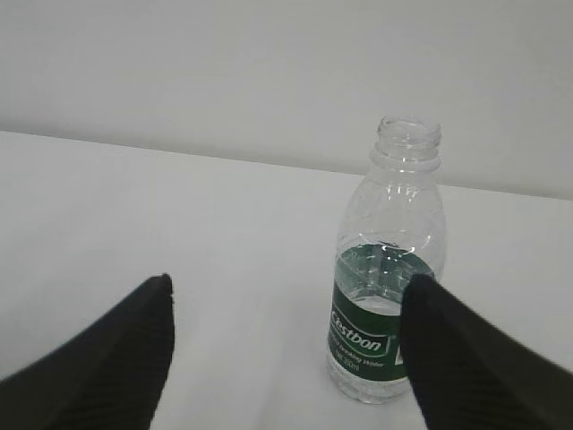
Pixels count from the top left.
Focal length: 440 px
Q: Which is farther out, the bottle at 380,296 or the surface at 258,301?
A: The surface at 258,301.
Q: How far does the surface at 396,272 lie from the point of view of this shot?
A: Roughly 22.0 centimetres.
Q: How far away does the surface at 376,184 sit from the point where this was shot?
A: Roughly 21.5 centimetres.
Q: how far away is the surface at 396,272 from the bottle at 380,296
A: Roughly 1.5 centimetres.
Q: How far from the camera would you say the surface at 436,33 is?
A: Roughly 43.0 centimetres.
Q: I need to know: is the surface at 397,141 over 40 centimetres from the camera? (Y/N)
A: N.
